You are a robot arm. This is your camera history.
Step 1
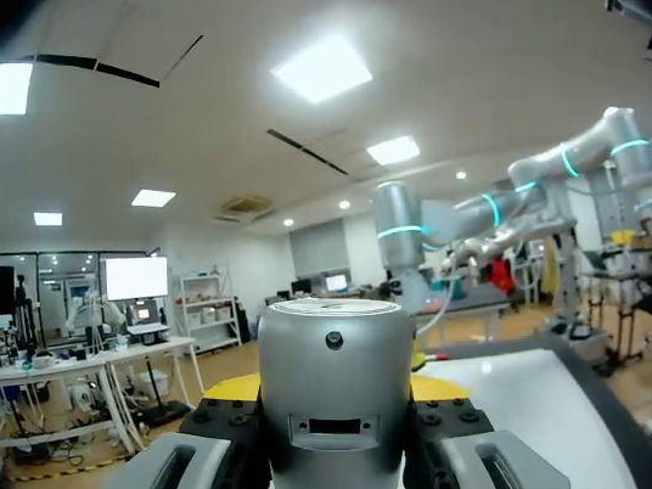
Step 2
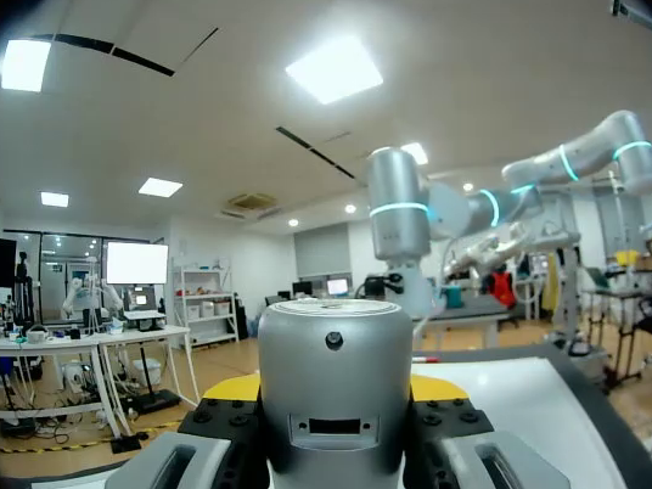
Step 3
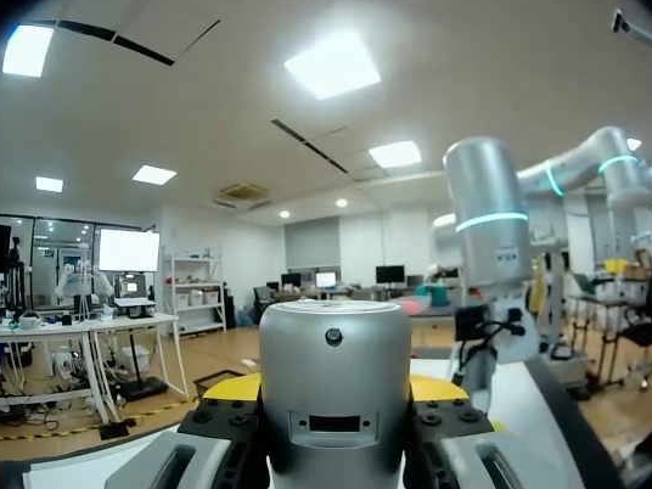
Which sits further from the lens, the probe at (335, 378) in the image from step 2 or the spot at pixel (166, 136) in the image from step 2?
Measured from the camera, the farther of the spot at pixel (166, 136) in the image from step 2 and the probe at (335, 378) in the image from step 2 is the spot at pixel (166, 136) in the image from step 2.

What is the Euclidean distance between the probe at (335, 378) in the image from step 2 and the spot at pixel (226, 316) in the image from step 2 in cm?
The real-world distance between the probe at (335, 378) in the image from step 2 and the spot at pixel (226, 316) in the image from step 2 is approximately 511 centimeters.

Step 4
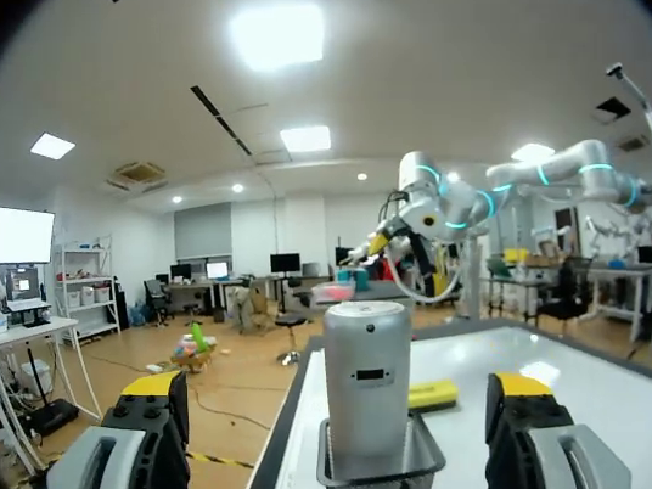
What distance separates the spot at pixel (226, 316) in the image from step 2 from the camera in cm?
Looking through the camera, the spot at pixel (226, 316) in the image from step 2 is about 461 centimeters away.

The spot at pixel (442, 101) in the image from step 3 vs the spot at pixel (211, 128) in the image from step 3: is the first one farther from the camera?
No.

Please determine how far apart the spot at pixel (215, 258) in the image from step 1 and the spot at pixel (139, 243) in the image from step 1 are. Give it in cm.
From the spot at pixel (215, 258) in the image from step 1 to the spot at pixel (139, 243) in the image from step 1 it is 189 centimeters.

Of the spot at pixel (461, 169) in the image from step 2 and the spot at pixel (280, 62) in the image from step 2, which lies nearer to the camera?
Of the spot at pixel (461, 169) in the image from step 2 and the spot at pixel (280, 62) in the image from step 2, the lower depth value goes to the spot at pixel (280, 62) in the image from step 2.

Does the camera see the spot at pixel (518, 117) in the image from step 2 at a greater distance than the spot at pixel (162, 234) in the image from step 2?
No.

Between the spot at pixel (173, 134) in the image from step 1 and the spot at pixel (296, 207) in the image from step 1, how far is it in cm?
The segment joining the spot at pixel (296, 207) in the image from step 1 and the spot at pixel (173, 134) in the image from step 1 has a length of 306 centimeters.

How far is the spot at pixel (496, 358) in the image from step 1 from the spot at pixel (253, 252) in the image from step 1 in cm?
The spot at pixel (496, 358) in the image from step 1 and the spot at pixel (253, 252) in the image from step 1 sit about 556 centimeters from each other.

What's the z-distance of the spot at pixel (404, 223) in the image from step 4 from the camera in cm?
From the lens, the spot at pixel (404, 223) in the image from step 4 is about 49 centimeters away.

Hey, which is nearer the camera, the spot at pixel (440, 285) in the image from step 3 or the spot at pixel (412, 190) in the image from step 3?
From the camera's viewpoint, the closer of the spot at pixel (440, 285) in the image from step 3 and the spot at pixel (412, 190) in the image from step 3 is the spot at pixel (440, 285) in the image from step 3.

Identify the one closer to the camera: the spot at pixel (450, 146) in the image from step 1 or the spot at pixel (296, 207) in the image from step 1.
Of the two, the spot at pixel (450, 146) in the image from step 1 and the spot at pixel (296, 207) in the image from step 1, the one nearest the camera is the spot at pixel (450, 146) in the image from step 1.

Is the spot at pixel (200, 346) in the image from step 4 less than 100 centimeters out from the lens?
No.

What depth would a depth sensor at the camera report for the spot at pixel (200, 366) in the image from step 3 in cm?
The camera sees the spot at pixel (200, 366) in the image from step 3 at a depth of 256 centimeters.

